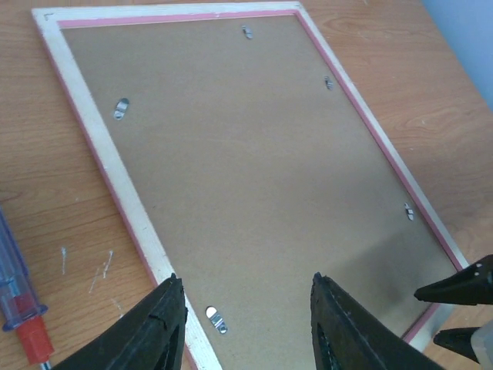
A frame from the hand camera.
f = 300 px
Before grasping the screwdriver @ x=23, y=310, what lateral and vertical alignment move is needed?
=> 5.4 inches to the left and 2.9 inches down.
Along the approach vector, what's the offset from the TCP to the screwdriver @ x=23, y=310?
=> 2.4 inches.
